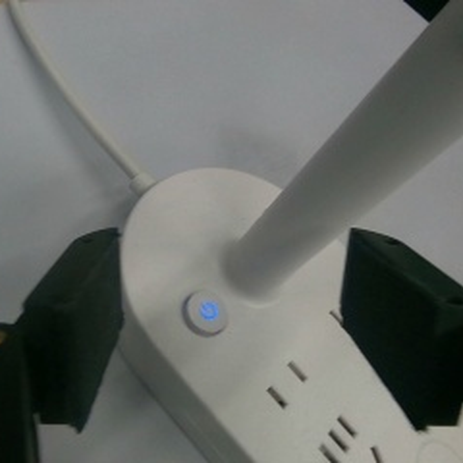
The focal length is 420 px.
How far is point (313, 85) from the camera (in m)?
0.309
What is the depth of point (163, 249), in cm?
15.1
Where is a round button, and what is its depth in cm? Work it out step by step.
Location: (205, 307)
Opposite edges: (205, 292), (205, 334)
Size in the image = 334 - 292 = 42 px
Actual size ≈ 1.4 cm
Depth = focal length · actual size / size in the image = 420 · 1.4 / 42 = 14.0 cm
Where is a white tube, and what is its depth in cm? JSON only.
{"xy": [460, 72], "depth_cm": 7.8}
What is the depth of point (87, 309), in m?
0.076
